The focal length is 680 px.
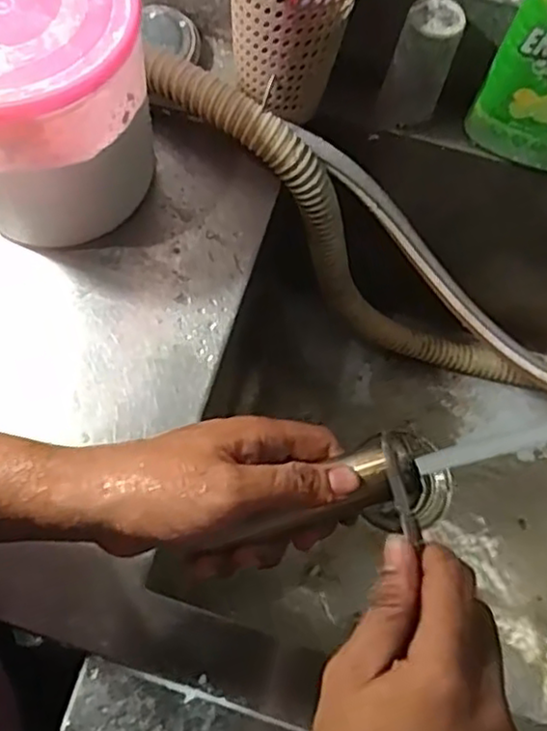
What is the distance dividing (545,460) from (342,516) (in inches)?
20.67

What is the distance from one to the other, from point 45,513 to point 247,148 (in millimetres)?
330

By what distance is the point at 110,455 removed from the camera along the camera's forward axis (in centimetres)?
32.9

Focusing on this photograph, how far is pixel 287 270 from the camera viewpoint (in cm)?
82.1

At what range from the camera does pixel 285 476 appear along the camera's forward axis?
12.73 inches

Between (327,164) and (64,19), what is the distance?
23.9 centimetres

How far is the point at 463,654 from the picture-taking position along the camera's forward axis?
0.920 ft

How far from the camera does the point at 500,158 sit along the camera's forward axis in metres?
0.569

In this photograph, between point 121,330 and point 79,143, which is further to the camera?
point 121,330

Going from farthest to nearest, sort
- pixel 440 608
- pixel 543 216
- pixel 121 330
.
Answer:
pixel 543 216
pixel 121 330
pixel 440 608

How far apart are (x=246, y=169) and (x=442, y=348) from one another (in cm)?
36.4

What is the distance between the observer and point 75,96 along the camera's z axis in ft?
1.224

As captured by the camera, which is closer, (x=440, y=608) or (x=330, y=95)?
(x=440, y=608)

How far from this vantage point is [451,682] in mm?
273

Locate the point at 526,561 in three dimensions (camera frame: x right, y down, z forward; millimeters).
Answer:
(270, 210, 766)

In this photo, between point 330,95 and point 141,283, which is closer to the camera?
point 141,283

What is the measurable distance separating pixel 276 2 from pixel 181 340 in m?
0.236

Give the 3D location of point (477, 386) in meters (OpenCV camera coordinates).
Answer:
(0.238, 0.024, 0.828)

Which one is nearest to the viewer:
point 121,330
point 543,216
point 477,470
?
point 121,330

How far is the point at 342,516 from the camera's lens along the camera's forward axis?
1.158ft

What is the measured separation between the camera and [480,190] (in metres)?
0.614

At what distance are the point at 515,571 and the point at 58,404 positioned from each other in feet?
1.748

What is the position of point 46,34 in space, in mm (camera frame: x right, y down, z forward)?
(-132, -192, 381)
